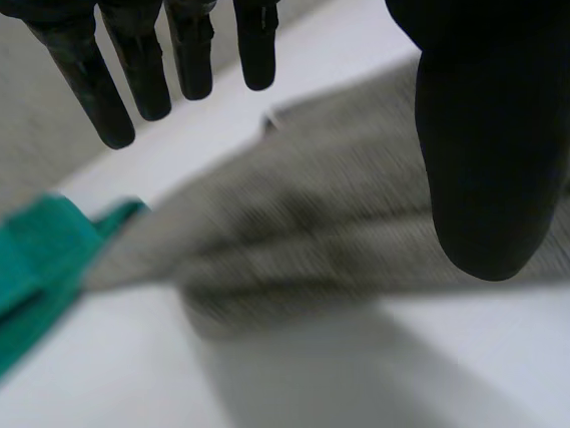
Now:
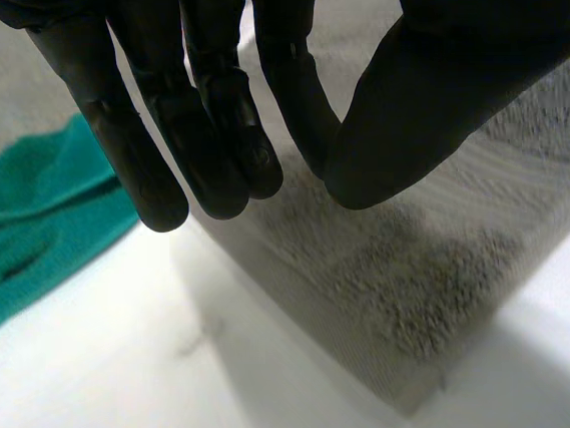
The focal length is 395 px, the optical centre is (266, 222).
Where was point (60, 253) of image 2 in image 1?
out of view
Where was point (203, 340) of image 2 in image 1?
out of view
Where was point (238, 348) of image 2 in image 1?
out of view
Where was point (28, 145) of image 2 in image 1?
out of view
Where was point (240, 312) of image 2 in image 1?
out of view
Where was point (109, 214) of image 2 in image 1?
out of view
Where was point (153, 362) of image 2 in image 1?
out of view
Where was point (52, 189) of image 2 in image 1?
out of view
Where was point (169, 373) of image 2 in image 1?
out of view
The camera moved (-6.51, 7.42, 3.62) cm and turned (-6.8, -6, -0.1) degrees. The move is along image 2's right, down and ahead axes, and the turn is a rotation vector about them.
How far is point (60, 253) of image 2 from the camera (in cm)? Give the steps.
Same point in image 1: out of view, so can't triangulate
Depth by eye ≈ 27.6 cm
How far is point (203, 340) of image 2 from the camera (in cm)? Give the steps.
Same point in image 1: out of view, so can't triangulate
Depth by eye ≈ 17.5 cm
